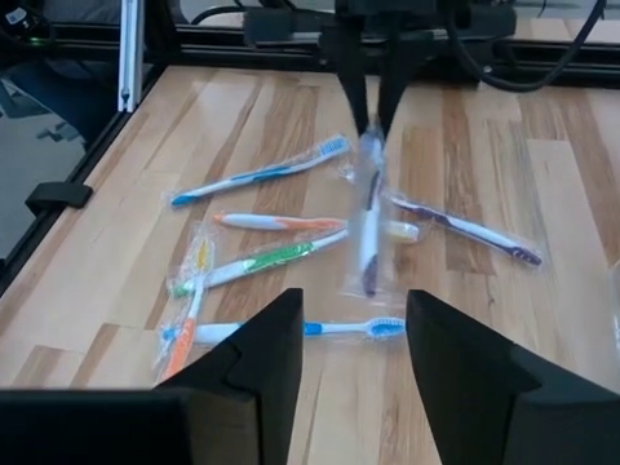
Question: Check whether the distance from the camera to the spot at (424, 260) exceeds 0.2 meters. Reply YES or NO.
Answer: YES.

Question: Check whether the distance from the camera to the spot at (17, 364) exceeds 0.2 meters. Reply YES or NO.
Answer: YES.

Question: Check whether the distance from the camera to the spot at (133, 125) exceeds 0.7 meters. Reply YES or NO.
Answer: NO.

